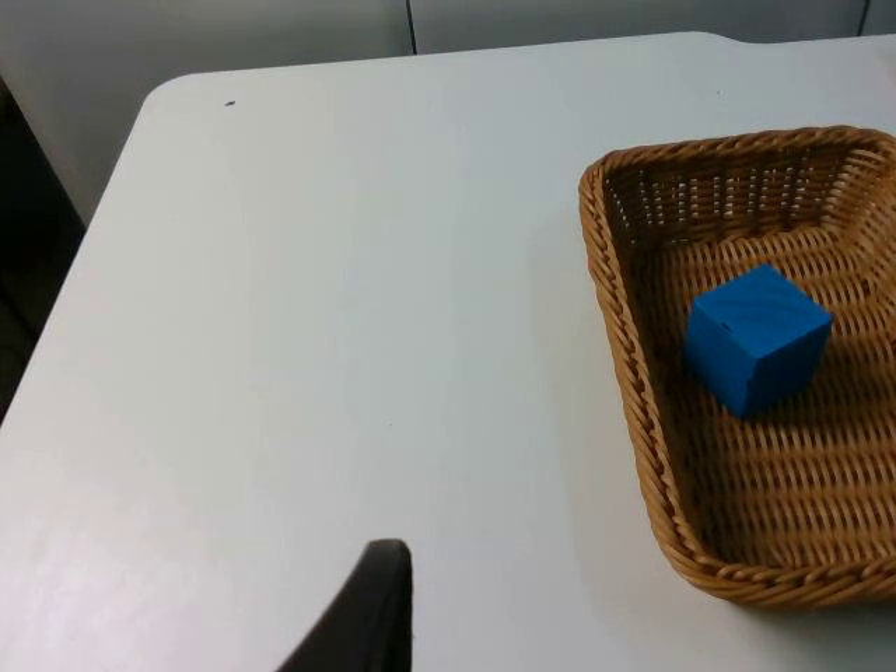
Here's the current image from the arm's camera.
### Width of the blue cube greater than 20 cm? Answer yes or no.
no

